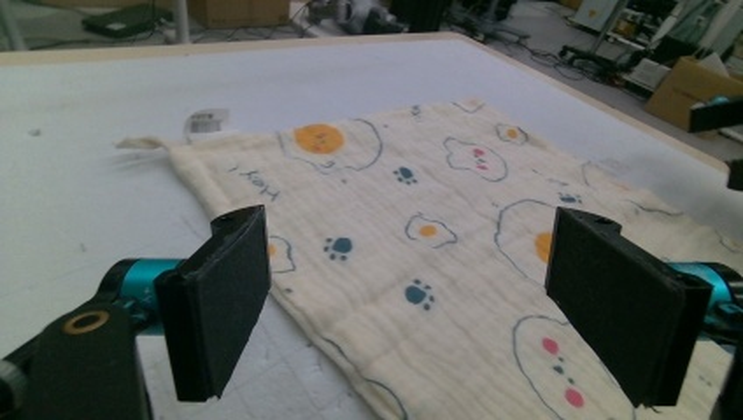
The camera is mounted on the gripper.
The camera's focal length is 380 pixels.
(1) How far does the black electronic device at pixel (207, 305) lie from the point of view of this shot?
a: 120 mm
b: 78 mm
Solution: b
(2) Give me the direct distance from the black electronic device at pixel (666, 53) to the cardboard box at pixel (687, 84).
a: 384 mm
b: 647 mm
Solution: b
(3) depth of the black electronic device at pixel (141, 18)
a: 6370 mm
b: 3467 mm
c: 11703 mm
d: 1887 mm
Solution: d
